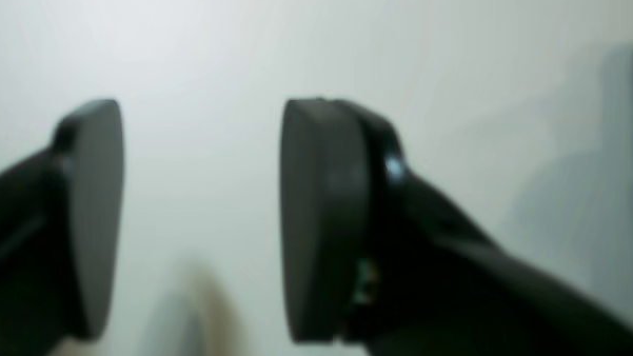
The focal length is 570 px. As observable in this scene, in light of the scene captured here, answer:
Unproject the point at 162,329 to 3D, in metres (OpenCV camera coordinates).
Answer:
(-0.047, 0.046, 0.168)

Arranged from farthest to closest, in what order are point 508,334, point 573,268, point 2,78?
point 573,268 > point 2,78 > point 508,334

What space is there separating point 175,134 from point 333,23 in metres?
0.07

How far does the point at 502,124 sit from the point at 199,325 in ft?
0.42

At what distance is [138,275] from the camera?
0.17m

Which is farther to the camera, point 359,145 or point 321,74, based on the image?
point 321,74

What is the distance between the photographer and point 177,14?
7.23 inches

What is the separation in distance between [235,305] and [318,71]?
3.28 inches

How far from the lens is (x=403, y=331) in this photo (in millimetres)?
91

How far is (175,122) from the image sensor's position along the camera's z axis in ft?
0.58

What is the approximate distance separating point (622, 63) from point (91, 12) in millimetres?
198

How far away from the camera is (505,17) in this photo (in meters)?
0.23

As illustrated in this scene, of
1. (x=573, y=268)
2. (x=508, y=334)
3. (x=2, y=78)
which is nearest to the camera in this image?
(x=508, y=334)

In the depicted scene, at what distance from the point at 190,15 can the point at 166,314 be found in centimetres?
9.7

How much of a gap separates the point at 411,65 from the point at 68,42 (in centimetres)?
11.7

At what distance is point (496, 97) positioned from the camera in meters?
0.22

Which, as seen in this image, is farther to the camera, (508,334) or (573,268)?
(573,268)

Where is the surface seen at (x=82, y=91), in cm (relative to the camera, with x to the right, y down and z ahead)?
(-7.3, -2.7, 16.9)

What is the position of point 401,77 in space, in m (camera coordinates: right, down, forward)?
(0.028, -0.035, 0.209)

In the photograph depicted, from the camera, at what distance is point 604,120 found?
0.765 ft

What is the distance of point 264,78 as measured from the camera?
19.1 centimetres

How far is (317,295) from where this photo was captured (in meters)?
0.09
